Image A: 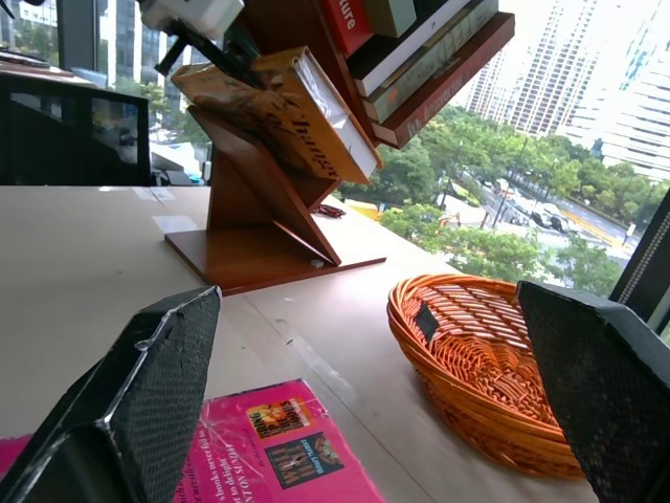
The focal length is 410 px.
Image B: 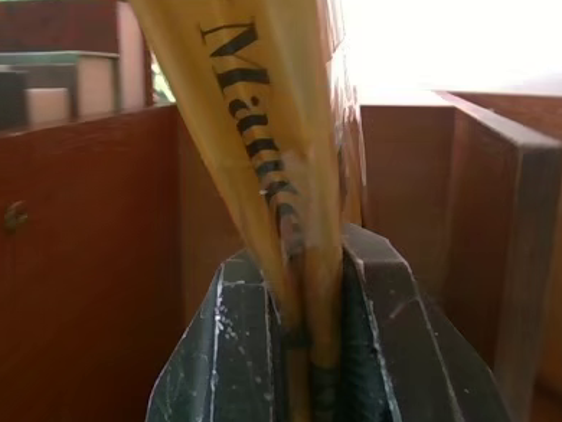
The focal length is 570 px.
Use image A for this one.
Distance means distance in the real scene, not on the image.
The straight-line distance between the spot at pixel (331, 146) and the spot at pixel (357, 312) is 187 millimeters.
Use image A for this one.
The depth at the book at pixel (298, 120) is 395 millimeters.
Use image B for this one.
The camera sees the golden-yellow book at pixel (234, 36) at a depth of 60 millimeters.
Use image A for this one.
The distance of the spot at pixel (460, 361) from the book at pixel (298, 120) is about 278 millimeters.
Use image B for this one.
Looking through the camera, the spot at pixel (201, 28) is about 60 millimeters away.
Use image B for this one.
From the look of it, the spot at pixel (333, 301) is 73 millimeters from the camera.
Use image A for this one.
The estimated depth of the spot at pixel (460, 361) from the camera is 395 millimeters.
